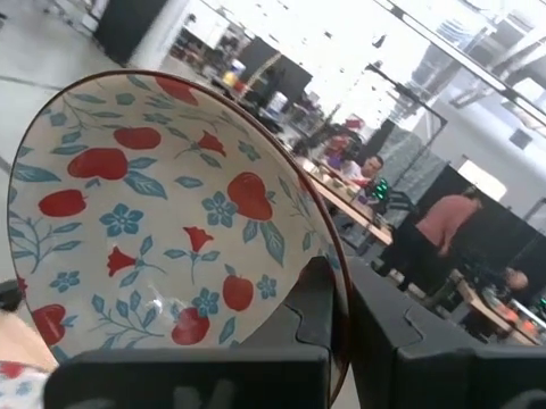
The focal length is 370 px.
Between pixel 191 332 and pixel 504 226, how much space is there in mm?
3848

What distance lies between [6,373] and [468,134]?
3.991 metres

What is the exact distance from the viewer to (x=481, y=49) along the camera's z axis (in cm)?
340.6

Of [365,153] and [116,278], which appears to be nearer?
[116,278]

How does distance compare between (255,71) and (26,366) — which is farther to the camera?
(255,71)

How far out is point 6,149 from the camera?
7.858ft

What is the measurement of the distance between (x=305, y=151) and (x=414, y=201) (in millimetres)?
1168

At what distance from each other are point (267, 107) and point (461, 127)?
1.978 metres

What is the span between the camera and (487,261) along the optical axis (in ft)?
10.917

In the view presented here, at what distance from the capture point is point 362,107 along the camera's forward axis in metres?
3.505

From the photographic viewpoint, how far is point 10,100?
2.902 meters

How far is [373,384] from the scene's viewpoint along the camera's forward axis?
7.1cm

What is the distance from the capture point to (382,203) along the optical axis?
3126 mm

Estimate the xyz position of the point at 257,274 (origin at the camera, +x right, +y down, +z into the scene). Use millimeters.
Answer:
(-5, 26, 137)

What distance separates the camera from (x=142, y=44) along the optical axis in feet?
15.513

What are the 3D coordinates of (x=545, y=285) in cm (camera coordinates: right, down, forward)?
(259.2, 77.5, 329.0)

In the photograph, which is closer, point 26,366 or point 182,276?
point 182,276

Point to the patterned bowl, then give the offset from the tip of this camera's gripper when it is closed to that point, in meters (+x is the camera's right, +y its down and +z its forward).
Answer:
[163,222], offset (-0.062, -0.012, 0.041)
